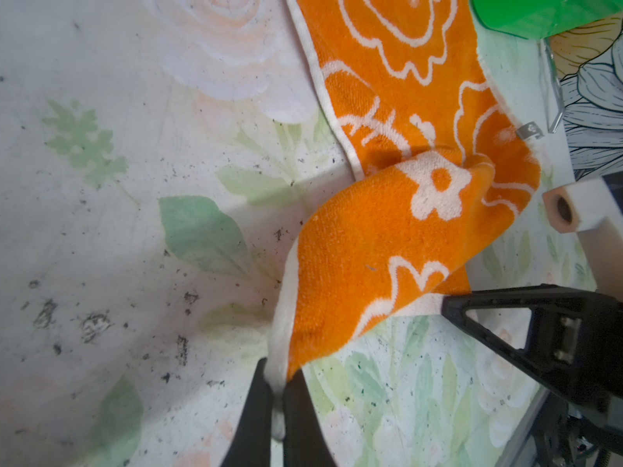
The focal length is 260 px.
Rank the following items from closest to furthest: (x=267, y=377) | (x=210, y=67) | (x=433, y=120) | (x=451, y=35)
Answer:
(x=267, y=377) < (x=210, y=67) < (x=433, y=120) < (x=451, y=35)

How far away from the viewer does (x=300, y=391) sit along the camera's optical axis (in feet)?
0.25

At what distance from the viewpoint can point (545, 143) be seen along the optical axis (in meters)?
0.42

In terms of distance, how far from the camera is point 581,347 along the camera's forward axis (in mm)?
187

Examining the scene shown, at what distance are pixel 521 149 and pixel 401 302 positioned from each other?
21.7 cm

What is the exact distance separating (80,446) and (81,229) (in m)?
0.08

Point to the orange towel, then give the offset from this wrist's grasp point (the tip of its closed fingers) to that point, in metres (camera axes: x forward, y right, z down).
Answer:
(379, 250), offset (0.068, 0.052, -0.039)

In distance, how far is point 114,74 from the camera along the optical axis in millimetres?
103

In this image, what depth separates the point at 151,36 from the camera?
112 millimetres

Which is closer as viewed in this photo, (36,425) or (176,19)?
(36,425)

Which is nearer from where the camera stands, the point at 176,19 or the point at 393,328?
the point at 176,19

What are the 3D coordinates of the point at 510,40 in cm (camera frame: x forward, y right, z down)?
(37.6, 25.9, -23.9)

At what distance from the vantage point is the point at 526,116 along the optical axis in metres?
0.39

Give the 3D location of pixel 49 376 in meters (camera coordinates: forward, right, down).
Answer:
(0.086, -0.096, 0.049)

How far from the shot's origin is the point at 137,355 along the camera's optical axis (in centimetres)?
10.3

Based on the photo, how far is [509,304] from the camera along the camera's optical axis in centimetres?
21.0

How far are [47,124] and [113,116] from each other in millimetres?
23

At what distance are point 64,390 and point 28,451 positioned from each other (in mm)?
19
